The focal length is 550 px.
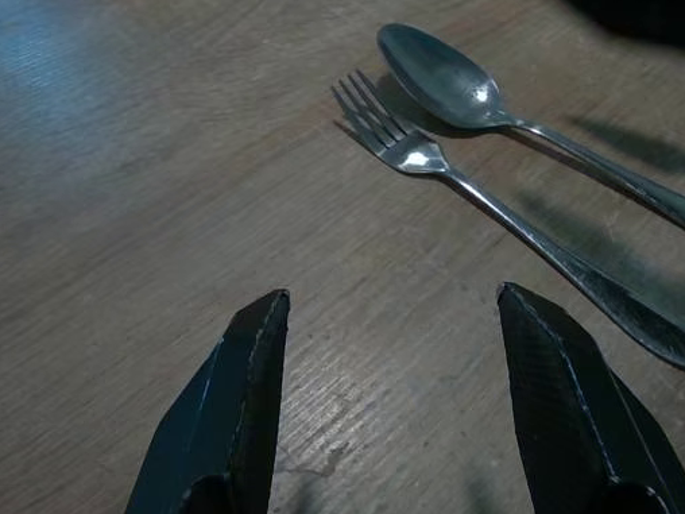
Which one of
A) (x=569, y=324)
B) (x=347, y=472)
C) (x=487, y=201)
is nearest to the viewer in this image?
(x=569, y=324)

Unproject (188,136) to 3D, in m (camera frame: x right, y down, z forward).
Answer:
(-0.060, -0.047, 0.214)

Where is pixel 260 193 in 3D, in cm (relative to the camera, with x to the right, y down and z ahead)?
(-2.9, -2.3, 19.9)

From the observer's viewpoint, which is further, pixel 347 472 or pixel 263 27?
pixel 263 27

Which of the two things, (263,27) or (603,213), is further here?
(263,27)

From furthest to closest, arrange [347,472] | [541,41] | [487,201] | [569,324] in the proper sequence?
[541,41] > [487,201] > [347,472] > [569,324]

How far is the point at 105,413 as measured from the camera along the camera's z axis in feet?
0.515

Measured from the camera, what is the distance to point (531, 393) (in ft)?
0.302

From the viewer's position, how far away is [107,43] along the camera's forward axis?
0.248m

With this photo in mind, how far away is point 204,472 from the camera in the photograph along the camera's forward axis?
0.065 meters

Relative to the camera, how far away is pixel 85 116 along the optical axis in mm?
220

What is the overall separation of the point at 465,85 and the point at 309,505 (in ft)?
0.546

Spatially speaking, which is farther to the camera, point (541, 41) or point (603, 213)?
point (541, 41)

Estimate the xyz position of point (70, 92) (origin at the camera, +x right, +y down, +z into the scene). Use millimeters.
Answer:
(-114, -69, 230)

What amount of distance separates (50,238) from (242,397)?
14.3 centimetres

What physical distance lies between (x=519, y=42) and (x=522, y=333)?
197 mm

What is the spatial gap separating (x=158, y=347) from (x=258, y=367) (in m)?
0.096

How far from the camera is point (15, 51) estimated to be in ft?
0.808

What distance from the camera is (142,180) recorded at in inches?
7.94

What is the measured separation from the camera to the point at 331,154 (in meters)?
0.211

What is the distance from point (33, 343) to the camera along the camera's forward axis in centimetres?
16.7

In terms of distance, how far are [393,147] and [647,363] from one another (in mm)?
114
